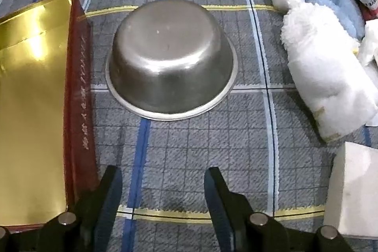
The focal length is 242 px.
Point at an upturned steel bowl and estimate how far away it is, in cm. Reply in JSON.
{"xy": [172, 60], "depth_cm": 18.2}
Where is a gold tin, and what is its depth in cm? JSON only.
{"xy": [9, 111], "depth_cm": 23.2}
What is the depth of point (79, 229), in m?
0.074
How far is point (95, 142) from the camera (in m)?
0.201
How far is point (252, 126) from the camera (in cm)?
18.9
